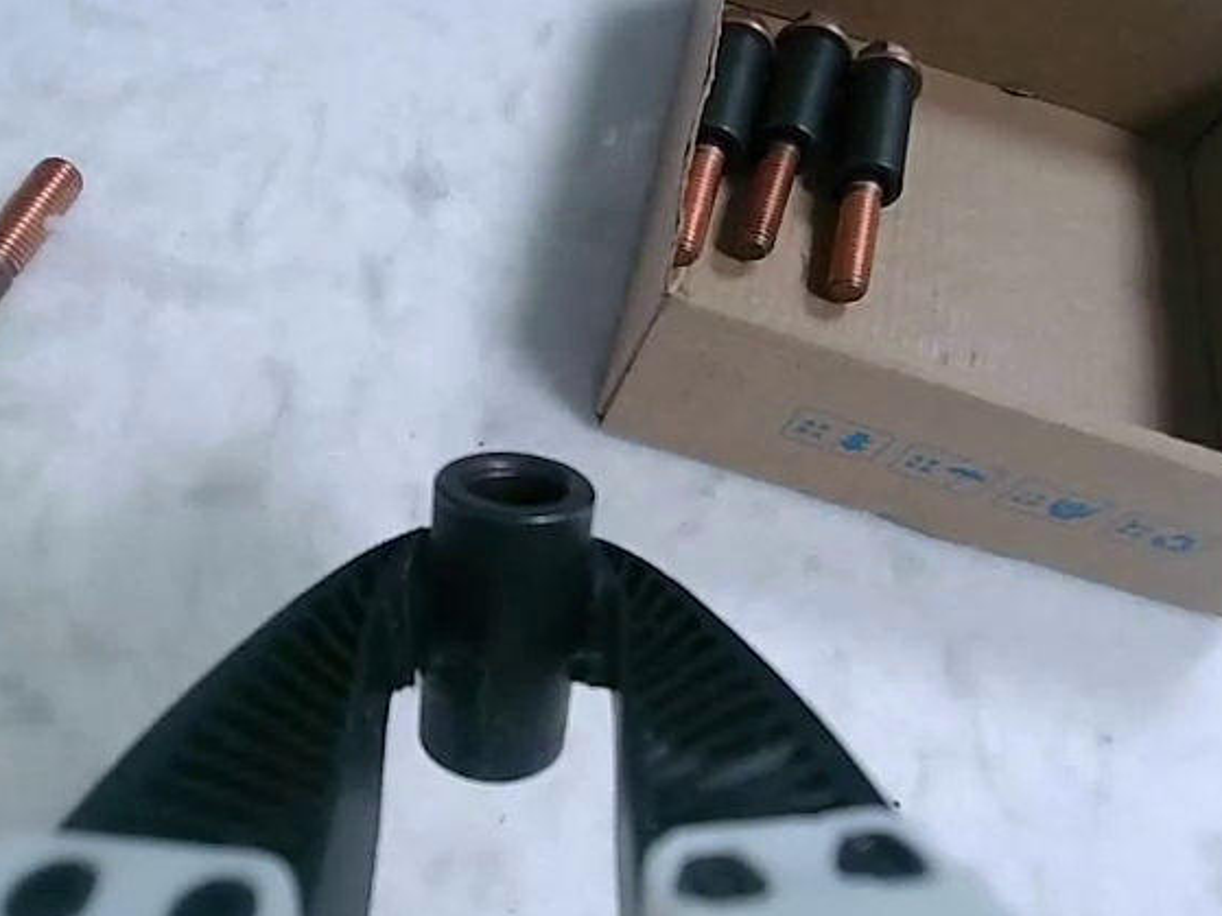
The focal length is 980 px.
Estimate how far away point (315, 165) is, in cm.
23.1
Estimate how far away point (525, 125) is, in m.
0.248
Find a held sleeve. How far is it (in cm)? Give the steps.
Position in the image: (501, 661)
Edge pixels: (506, 453), (506, 781)
Apparent span = 781 - 453 = 328 px
Actual span ~ 4.2 cm
Distance from the camera = focal length * actual span / apparent span = 980 * 4.2 / 328 = 12.5 cm
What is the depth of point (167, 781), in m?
0.087
